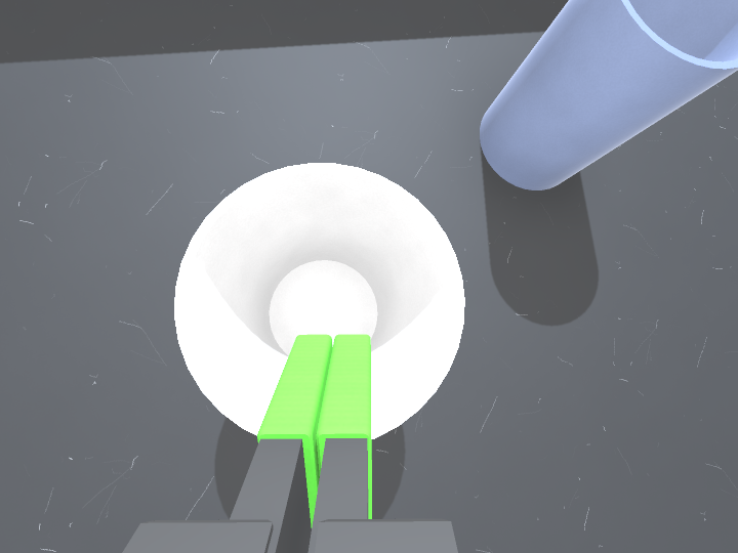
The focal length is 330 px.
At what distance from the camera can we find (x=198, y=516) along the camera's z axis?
155 millimetres

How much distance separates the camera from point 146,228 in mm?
175

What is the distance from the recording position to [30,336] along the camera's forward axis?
15.8 centimetres

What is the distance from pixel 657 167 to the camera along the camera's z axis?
0.769 feet

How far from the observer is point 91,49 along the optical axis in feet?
0.618

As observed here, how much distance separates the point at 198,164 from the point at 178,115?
3.2 centimetres

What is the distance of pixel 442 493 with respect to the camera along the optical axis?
17.3 cm

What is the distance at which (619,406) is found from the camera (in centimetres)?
19.7

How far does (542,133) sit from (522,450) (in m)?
0.171

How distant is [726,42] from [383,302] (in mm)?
186

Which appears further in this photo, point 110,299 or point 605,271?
point 605,271

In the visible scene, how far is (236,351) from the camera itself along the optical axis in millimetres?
122

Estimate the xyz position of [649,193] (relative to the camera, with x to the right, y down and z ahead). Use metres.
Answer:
(0.195, -0.058, 0.229)

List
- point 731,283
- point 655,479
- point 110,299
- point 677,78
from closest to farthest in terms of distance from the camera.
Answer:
point 677,78 < point 110,299 < point 655,479 < point 731,283

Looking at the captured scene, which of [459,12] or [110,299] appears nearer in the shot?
[110,299]

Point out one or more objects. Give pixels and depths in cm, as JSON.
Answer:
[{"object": "cup", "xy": [319, 283], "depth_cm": 17.9}, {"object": "mug", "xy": [604, 82], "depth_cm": 13.5}]

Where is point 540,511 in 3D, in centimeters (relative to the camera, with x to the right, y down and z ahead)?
(9.3, 12.8, 17.9)

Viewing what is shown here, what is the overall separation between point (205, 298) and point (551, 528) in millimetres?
212
